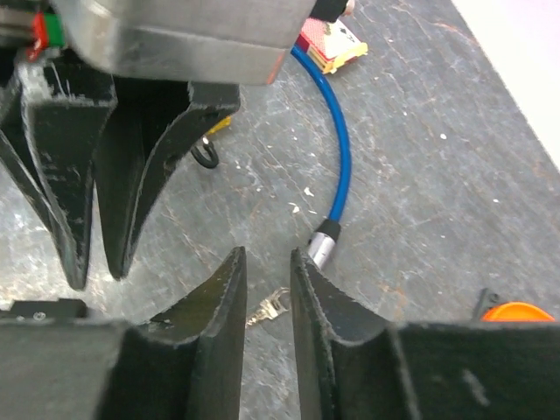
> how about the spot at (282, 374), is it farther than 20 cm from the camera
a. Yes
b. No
a. Yes
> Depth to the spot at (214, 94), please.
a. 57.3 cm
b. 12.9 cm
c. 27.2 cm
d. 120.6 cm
b. 12.9 cm
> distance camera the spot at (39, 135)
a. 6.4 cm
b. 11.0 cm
b. 11.0 cm
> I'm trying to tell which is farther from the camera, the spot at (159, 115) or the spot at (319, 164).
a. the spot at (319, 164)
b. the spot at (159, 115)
a. the spot at (319, 164)
